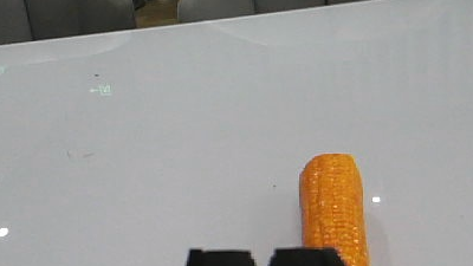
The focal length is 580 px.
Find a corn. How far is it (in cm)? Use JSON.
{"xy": [330, 179], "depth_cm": 38.3}
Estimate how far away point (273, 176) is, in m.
0.475
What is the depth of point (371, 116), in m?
0.539
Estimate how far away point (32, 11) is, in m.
1.207
